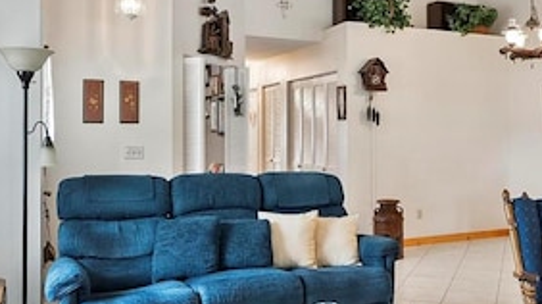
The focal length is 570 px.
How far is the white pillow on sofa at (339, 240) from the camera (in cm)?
377.0
